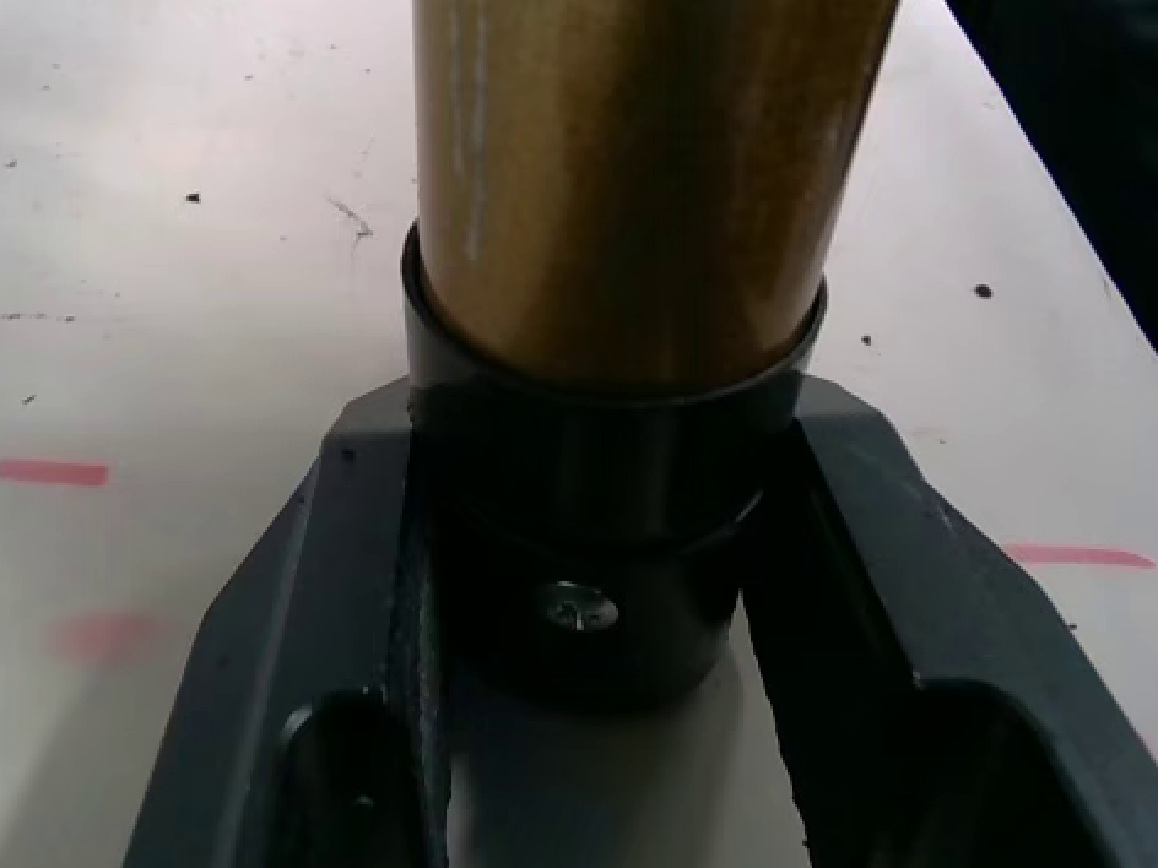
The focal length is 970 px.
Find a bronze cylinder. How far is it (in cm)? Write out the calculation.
Position in the image: (666, 226)
Edge pixels: (418, 52), (879, 52)
Span in pixels = 879 − 418 = 461 px
True span ≈ 2.7 cm
Distance from the camera = focal length × true span / span in pixels = 970 × 2.7 / 461 = 5.7 cm
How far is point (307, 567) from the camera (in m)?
0.061
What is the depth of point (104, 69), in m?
0.149
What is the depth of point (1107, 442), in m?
0.116
